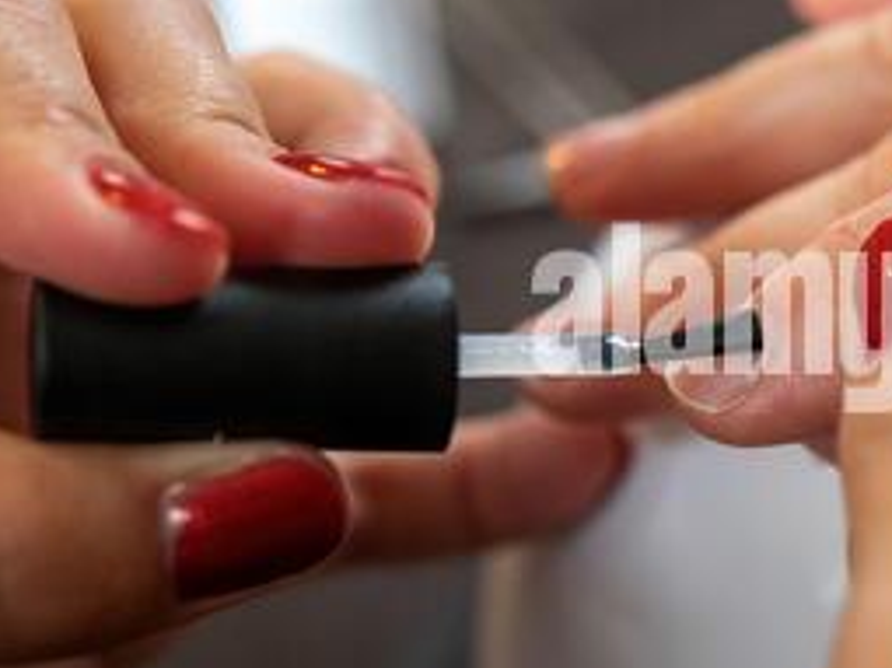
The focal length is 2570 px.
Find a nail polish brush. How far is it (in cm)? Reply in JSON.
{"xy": [306, 358], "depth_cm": 21.1}
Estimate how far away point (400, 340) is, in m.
0.21
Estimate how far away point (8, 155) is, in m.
0.21
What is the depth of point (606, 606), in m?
0.29
